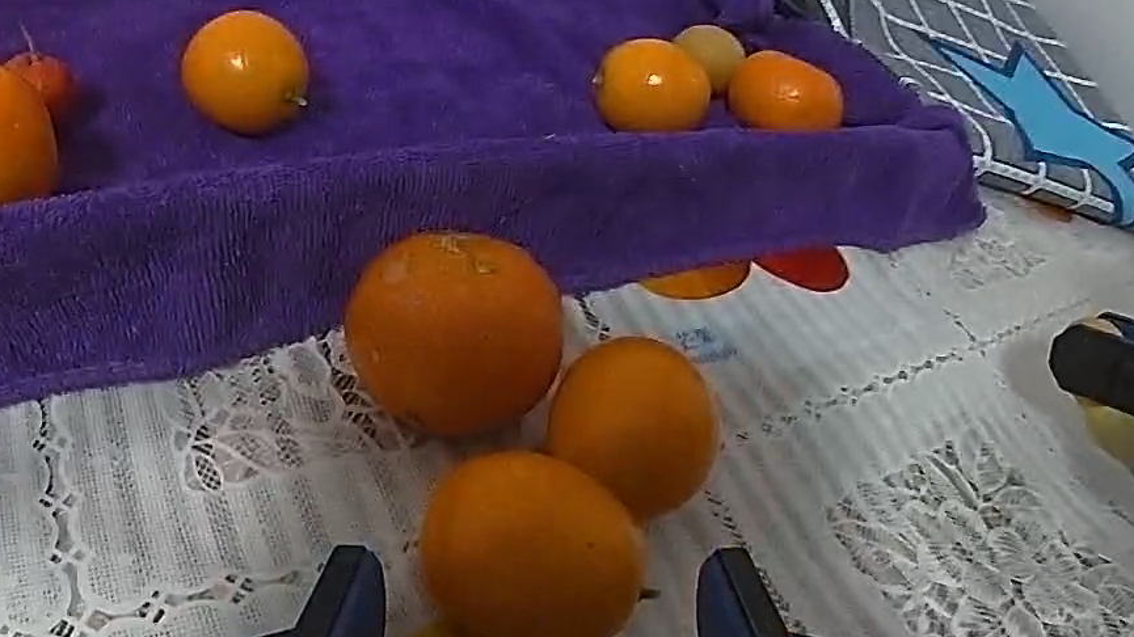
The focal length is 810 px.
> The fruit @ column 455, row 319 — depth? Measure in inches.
5.4 in
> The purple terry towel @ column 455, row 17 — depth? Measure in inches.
10.5 in
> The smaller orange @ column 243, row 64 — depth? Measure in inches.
7.0 in
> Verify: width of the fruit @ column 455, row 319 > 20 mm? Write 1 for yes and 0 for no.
1
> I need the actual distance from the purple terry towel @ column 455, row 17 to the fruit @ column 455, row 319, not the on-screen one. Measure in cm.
17.3 cm
